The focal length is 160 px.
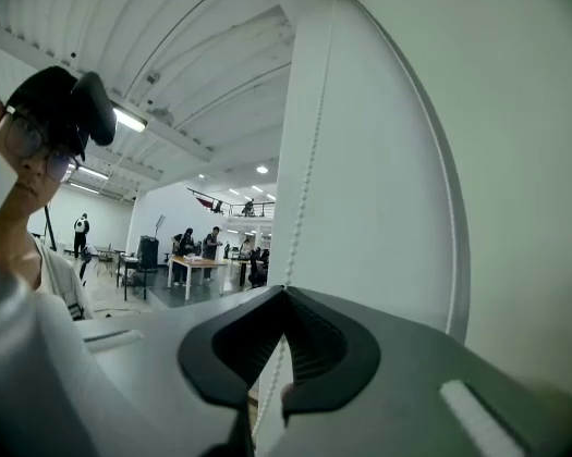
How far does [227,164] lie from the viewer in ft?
6.282

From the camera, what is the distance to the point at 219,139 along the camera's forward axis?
5.683ft

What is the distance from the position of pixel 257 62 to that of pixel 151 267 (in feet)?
14.155

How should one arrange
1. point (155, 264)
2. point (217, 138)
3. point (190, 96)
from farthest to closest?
1. point (155, 264)
2. point (217, 138)
3. point (190, 96)

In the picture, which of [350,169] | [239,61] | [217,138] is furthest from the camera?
[217,138]

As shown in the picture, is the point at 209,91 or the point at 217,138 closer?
the point at 209,91

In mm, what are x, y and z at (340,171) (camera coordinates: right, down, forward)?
(66, -69, 186)

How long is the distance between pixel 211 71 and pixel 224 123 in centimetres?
61.0

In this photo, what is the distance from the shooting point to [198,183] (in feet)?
11.945

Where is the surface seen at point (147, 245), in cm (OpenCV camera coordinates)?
(-308.9, 44.2, 308.1)

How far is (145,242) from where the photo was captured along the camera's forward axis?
304.2 centimetres

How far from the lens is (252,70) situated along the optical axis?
85.1cm

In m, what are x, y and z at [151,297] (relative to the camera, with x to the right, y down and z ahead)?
(-2.240, 1.210, 2.259)

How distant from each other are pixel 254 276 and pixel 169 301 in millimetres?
1675

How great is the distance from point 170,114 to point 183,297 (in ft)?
9.013

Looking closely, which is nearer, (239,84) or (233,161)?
(239,84)

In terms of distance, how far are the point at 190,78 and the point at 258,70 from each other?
576 mm

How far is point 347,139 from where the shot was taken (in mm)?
185

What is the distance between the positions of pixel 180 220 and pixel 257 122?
11.037ft

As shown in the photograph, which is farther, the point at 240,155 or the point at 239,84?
the point at 240,155

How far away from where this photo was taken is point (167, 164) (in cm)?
229.9

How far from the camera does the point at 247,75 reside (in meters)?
0.897

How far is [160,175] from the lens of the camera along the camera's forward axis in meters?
2.601
